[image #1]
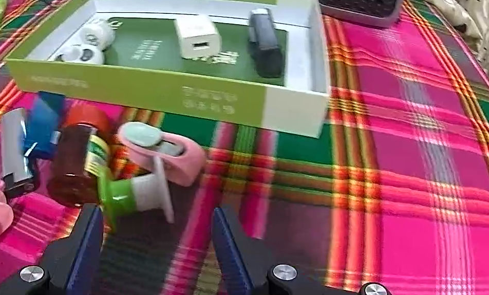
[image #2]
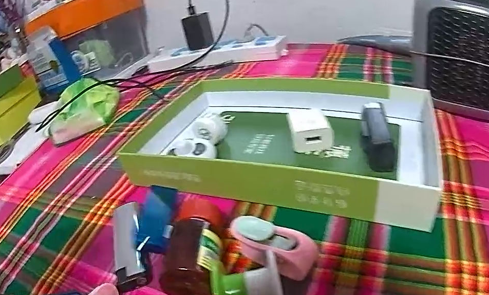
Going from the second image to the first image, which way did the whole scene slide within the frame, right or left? left
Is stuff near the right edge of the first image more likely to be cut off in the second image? yes
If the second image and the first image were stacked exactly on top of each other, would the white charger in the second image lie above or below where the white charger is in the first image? below
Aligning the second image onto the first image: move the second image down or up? up
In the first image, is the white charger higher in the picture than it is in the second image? yes
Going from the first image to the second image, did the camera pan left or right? left
